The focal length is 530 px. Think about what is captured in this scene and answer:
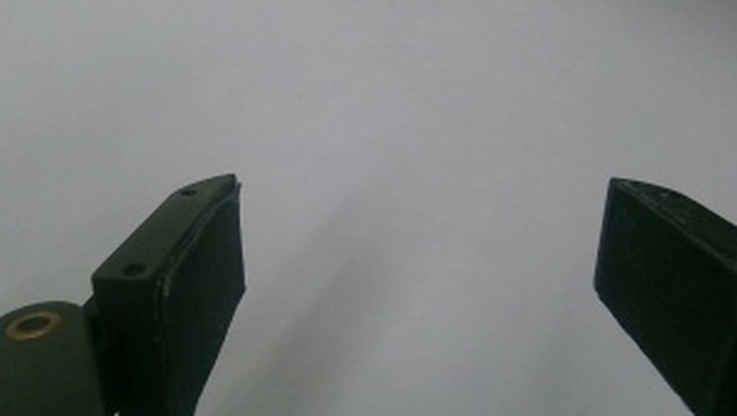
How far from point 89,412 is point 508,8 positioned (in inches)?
9.18

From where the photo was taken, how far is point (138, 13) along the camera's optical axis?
0.198 m

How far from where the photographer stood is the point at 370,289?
0.166 meters

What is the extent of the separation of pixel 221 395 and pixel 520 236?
0.359ft

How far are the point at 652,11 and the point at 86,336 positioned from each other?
28.1cm

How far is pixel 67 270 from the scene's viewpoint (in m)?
0.151

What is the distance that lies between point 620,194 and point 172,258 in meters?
0.080

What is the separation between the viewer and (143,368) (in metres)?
0.070

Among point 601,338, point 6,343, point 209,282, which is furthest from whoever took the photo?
point 601,338

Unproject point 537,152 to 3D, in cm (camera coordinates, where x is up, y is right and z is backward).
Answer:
(2.1, 6.5, -20.4)

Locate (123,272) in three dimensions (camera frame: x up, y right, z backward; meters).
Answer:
(-0.008, -0.032, -0.069)

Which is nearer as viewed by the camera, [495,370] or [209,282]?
[209,282]

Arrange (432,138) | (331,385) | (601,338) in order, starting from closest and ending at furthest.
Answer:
(331,385) → (601,338) → (432,138)

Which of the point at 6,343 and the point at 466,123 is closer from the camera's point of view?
the point at 6,343

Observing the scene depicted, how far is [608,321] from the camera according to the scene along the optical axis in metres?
0.177

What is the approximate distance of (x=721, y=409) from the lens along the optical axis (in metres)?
0.076

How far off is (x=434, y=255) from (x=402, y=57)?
0.278 ft

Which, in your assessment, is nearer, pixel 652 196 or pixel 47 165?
pixel 652 196

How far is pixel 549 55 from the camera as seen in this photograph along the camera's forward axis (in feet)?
0.753

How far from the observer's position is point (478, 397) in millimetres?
157

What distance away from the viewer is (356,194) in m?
0.180

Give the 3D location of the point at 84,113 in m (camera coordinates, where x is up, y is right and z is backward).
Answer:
(0.031, -0.094, -0.175)

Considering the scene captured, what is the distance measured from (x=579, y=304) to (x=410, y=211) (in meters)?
0.064
